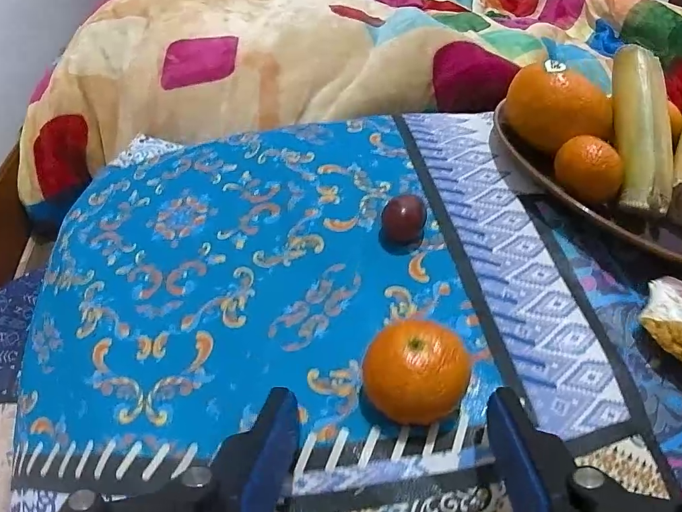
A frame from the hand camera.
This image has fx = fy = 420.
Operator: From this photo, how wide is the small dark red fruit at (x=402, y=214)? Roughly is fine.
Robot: Approx. 20mm.
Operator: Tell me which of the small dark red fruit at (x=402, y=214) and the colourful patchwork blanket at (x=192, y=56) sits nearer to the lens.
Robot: The small dark red fruit.
